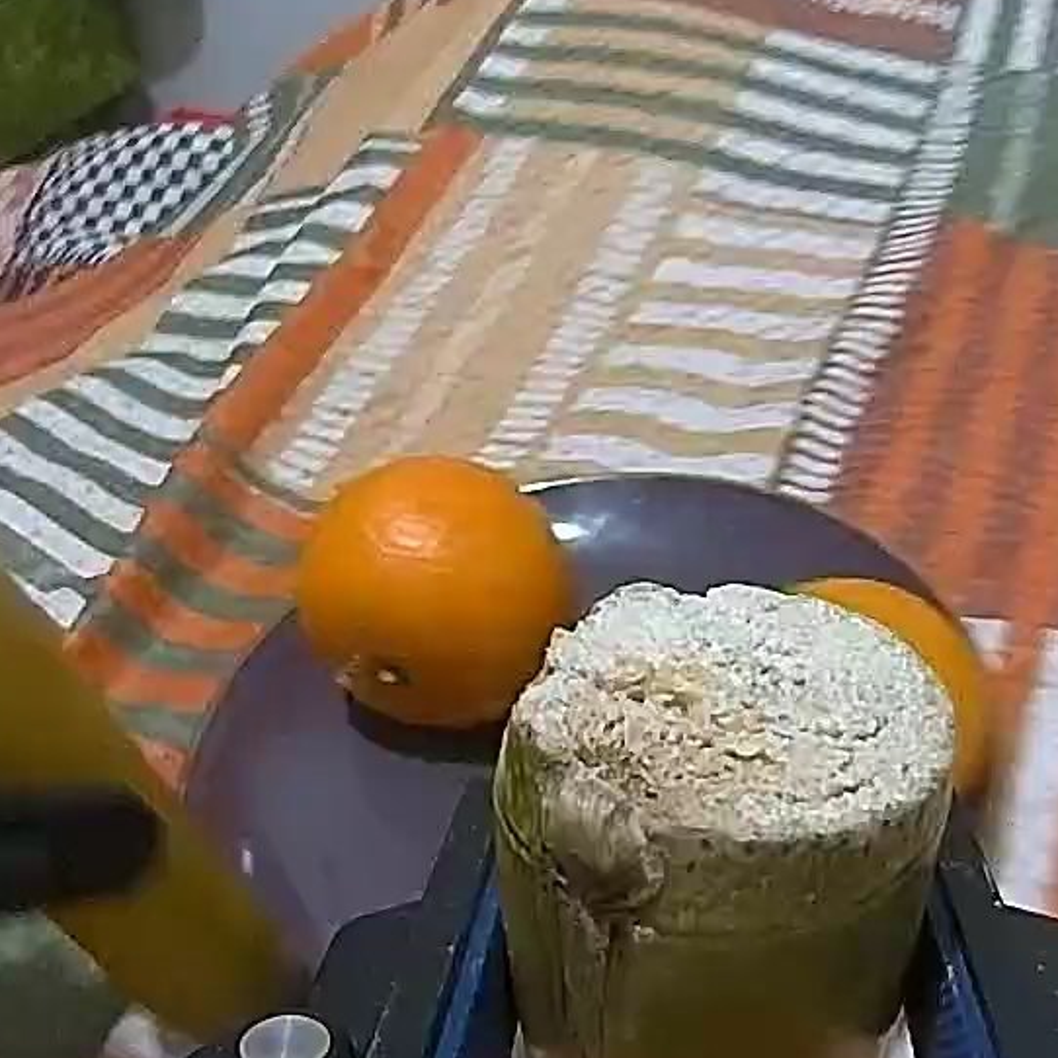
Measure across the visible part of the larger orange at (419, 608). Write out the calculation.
Physical size ≈ 6.3 cm
Opposite edges: (366, 705), (495, 473)
Size in pixels = sqrt((495 - 366)^2 + (705 - 473)^2) = 265 px
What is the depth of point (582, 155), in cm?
47.3
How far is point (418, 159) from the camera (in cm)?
47.2
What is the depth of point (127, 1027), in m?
0.234
